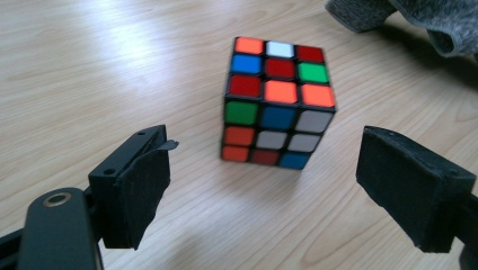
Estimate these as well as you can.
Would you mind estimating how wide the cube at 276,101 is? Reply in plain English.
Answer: To fit around the cube at 276,101, the fingers should spread 5.4 centimetres.
